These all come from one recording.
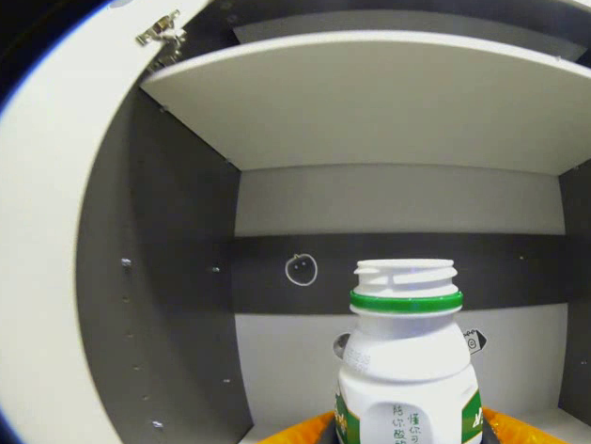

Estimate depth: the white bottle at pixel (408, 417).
Around 7.1 cm

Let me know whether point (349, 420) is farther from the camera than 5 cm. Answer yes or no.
Yes

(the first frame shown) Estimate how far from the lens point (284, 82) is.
Around 26.7 cm

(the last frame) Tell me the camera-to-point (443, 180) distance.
Around 39.6 cm

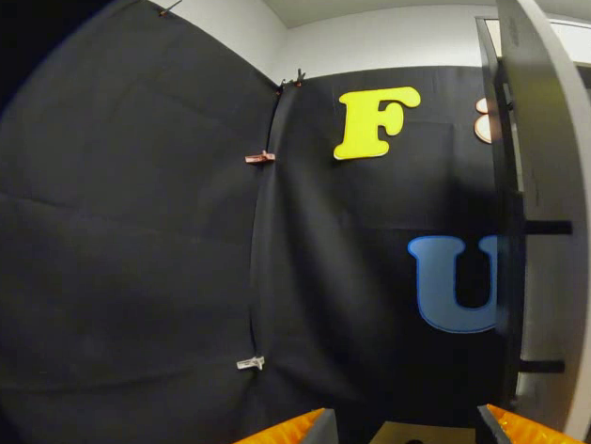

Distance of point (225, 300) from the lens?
Around 82.9 cm

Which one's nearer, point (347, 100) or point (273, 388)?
Point (273, 388)

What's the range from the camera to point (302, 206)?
Around 99.0 cm

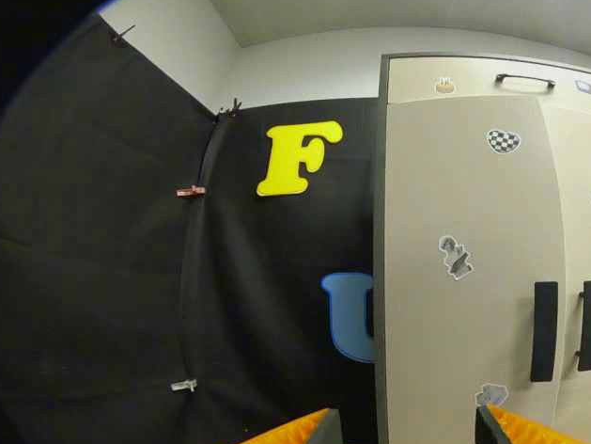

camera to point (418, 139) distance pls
Around 45.1 cm

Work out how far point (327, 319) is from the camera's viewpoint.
Around 88.9 cm

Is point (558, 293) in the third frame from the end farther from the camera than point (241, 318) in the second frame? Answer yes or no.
No

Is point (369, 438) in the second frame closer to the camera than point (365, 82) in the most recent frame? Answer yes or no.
Yes

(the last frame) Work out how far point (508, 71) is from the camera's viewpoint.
Around 42.4 cm

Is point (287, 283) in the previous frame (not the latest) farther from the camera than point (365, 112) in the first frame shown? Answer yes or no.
Yes

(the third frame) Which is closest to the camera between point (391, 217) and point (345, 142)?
Point (391, 217)

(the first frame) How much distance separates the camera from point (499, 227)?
Around 35.6 cm

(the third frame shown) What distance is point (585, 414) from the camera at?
Around 19.8 cm

